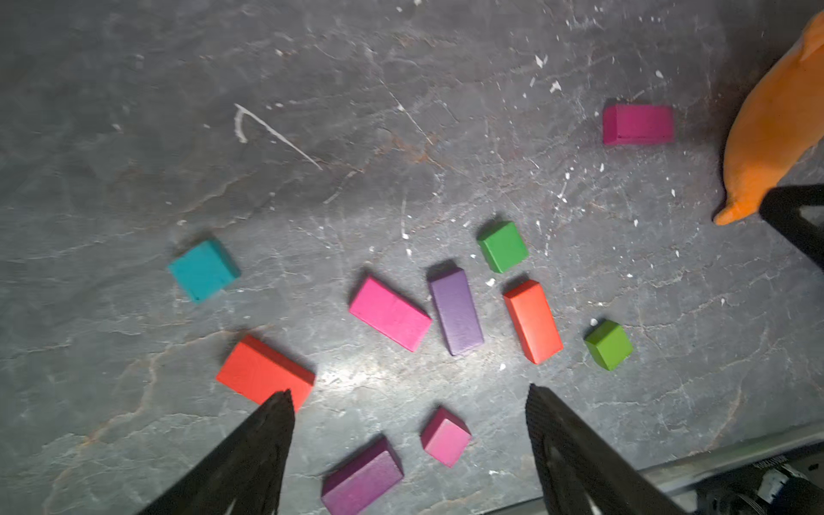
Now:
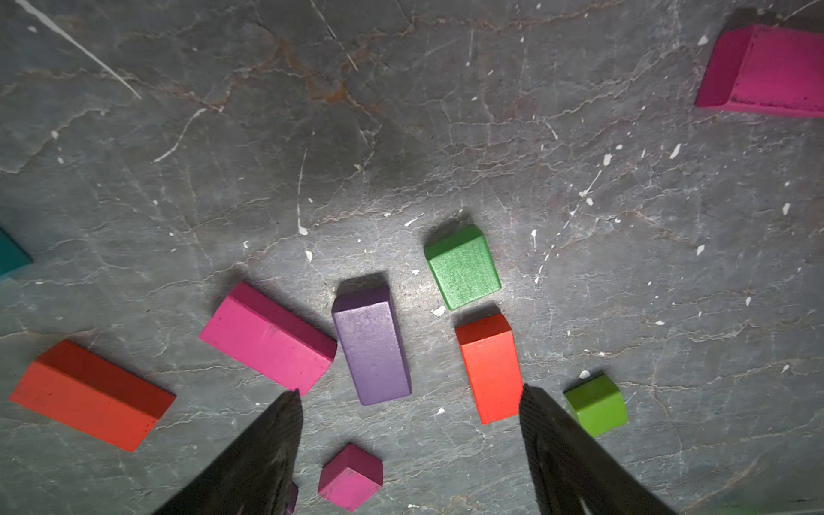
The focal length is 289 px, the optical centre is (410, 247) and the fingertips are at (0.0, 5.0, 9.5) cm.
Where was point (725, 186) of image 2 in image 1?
[635, 183]
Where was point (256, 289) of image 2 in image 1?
[377, 279]
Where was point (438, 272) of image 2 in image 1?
[490, 249]
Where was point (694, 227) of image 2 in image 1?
[627, 209]
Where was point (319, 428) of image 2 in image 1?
[417, 394]
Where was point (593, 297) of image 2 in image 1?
[583, 261]
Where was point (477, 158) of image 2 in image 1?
[498, 182]
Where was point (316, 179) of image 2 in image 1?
[413, 203]
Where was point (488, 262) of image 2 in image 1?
[517, 240]
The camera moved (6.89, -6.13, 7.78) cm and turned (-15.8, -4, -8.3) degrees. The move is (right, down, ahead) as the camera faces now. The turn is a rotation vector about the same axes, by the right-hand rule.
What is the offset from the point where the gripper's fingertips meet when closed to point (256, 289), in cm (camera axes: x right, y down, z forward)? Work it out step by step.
Match in image 1: (377, 279)
Lens distortion: small
Corrected for the turn = (377, 279) rotated by (15.8, 4, 8.3) degrees = (399, 195)
Parallax in x = 399 - 256 = 143 px
Pixels from centre = 399 - 410 = -11 px
Depth = (focal length × move right - pixels from centre × move ahead) / parallax = (289 × 6.89 - (-11) × 7.78) / 143 = (1991.21 - (-85.58)) / 143 = 2076.79 / 143 = 14.5 cm
Right of the camera = (x - centre x) × depth / focal length = (256 - 410) × 14.5 / 289 = -7.7 cm
Down from the camera = (y - centre y) × depth / focal length = (289 - 247) × 14.5 / 289 = 2.1 cm
Offset = (right, down, depth) - fingertips = (-7.7, 2.1, 14.5) - (0.0, 5.0, 9.5) = (-7.7, -2.9, 5.0) cm
Would closing now pinch that exact spot? no
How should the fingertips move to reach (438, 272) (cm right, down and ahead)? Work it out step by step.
Match in image 1: (490, 249)
Lens distortion: small
Corrected for the turn = (490, 249) rotated by (15.8, 4, 8.3) degrees = (520, 181)
Parallax in y = 181 - 272 = -91 px
Pixels from centre = 181 - 247 = -66 px
Depth = (focal length × move down - pixels from centre × move ahead) / parallax = (289 × (-6.13) - (-66) × 7.78) / (-91) = (-1771.57 - (-513.48)) / (-91) = -1258.09 / (-91) = 13.8 cm
Right of the camera = (x - centre x) × depth / focal length = (438 - 410) × 13.8 / 289 = 1.3 cm
Down from the camera = (y - centre y) × depth / focal length = (272 - 247) × 13.8 / 289 = 1.2 cm
Offset = (right, down, depth) - fingertips = (1.3, 1.2, 13.8) - (0.0, 5.0, 9.5) = (1.3, -3.8, 4.3) cm
Would closing now pinch that exact spot? no
